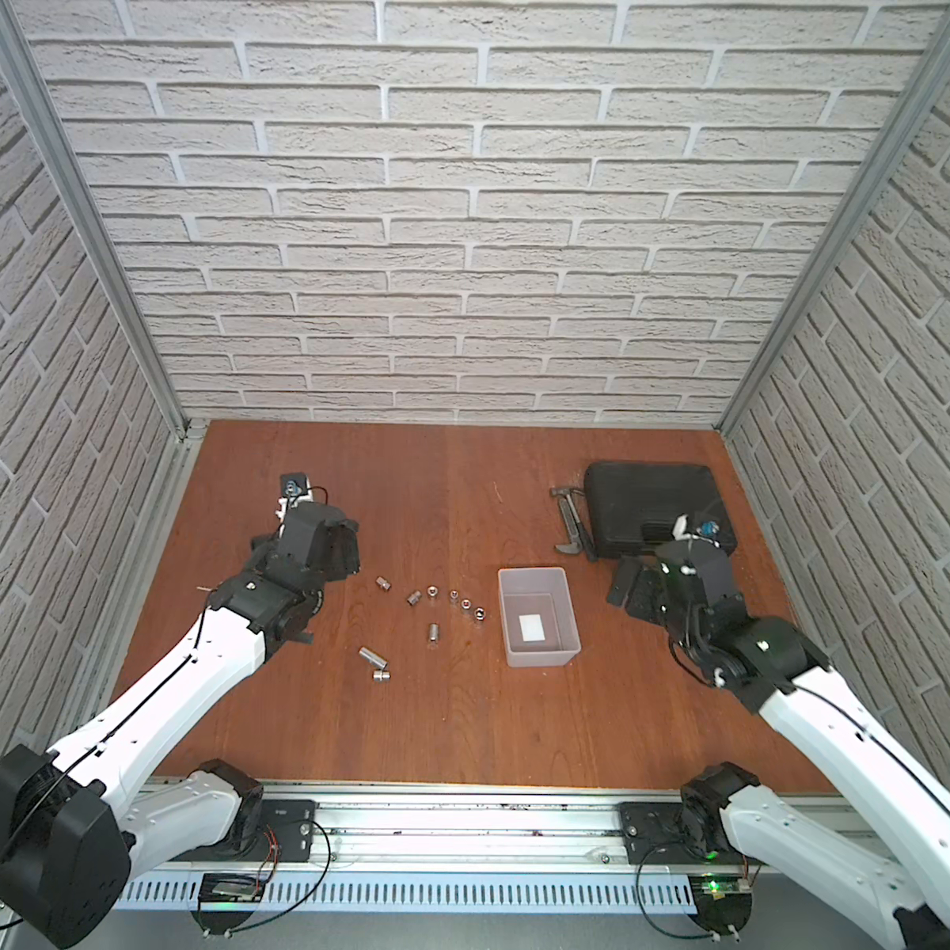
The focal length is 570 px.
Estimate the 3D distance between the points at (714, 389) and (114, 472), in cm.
118.5
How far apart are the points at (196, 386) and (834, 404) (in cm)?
117.9
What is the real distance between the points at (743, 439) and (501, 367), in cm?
54.4
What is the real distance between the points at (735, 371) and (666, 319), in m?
0.213
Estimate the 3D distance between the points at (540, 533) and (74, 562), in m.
0.783
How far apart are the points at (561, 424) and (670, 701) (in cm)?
60.3
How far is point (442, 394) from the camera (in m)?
1.210
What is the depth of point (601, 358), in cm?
114.2
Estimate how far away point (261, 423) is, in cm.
125.4
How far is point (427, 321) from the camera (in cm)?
107.6
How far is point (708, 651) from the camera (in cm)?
55.5
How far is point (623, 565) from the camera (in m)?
0.719
